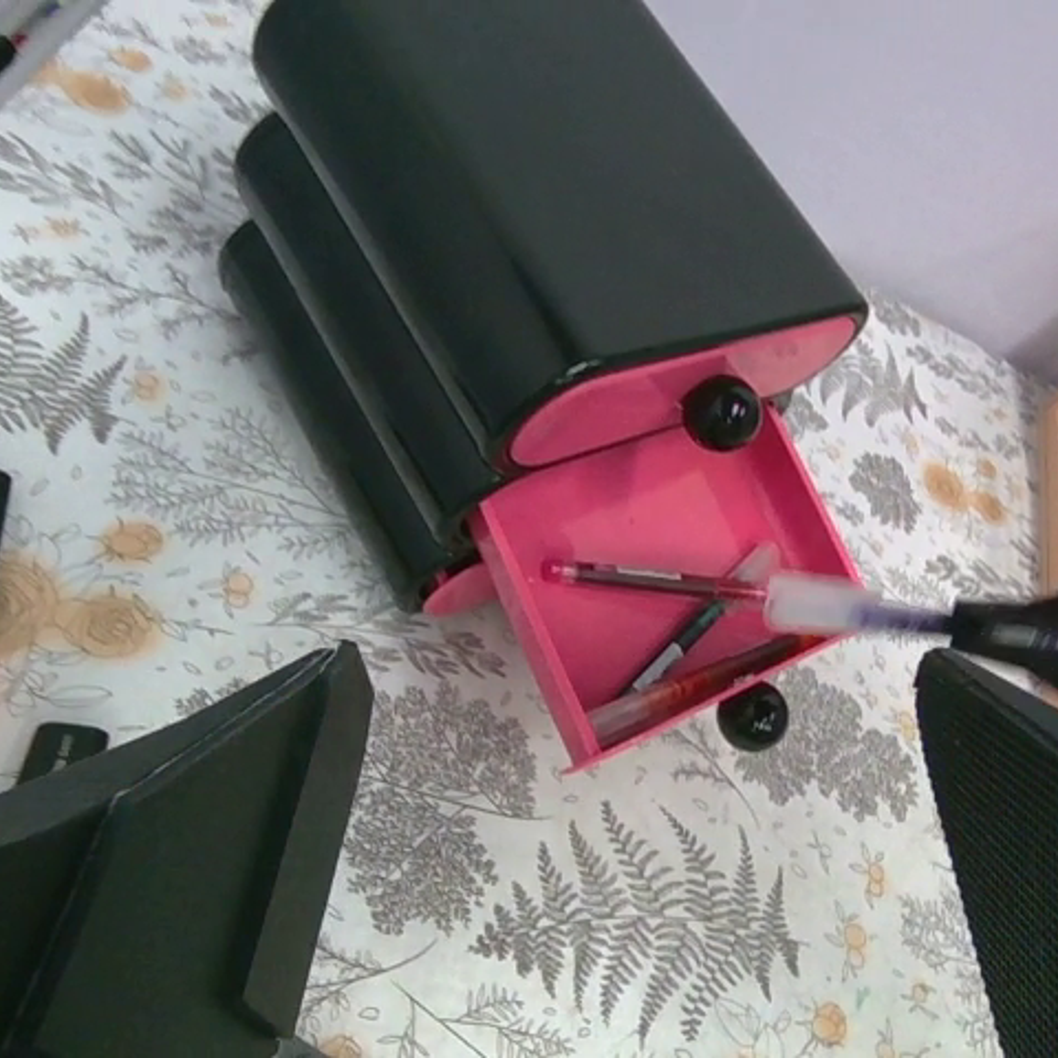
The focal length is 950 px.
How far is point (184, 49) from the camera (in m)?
0.546
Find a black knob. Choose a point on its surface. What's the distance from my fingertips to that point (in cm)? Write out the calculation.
Where the fingertips would meet: pixel (635, 659), depth ≈ 14.9 cm
Black knob: pixel (752, 715), depth ≈ 39.2 cm
Ahead = object depth - fingertip depth = 39.2 - 14.9 = 24.3 cm
Right of the fingertips ≈ 4.5 cm
Down from the fingertips ≈ 5.4 cm
Straight-line distance = √(ahead² + right² + down²) = √(24.3² + 4.5² + 5.4²) = 25.3 cm
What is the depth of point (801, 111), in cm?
65.6
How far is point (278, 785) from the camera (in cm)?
11.3
